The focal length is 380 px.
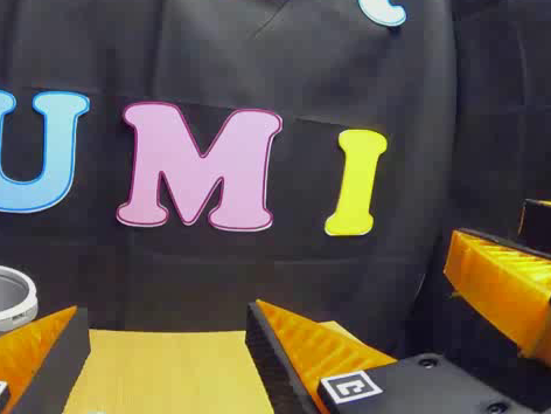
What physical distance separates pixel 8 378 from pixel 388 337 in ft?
3.94

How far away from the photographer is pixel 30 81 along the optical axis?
607 millimetres

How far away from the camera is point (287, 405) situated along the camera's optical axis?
9.4cm

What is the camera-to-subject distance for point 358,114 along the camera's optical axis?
917 millimetres

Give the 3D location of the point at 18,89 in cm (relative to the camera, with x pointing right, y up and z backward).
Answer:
(-52.4, 26.9, -59.9)

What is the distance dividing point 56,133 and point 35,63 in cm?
18.6

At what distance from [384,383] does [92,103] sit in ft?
2.51

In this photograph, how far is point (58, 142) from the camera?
0.65 meters

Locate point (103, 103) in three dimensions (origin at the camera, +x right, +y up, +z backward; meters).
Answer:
(-0.348, 0.239, -0.676)

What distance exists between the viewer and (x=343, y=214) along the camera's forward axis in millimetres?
935

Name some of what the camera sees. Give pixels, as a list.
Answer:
- desk (173, 375)

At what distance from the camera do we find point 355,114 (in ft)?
3.00

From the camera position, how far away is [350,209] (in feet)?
3.09

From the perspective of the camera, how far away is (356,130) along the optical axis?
92.1cm

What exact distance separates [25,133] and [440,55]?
3.895 ft
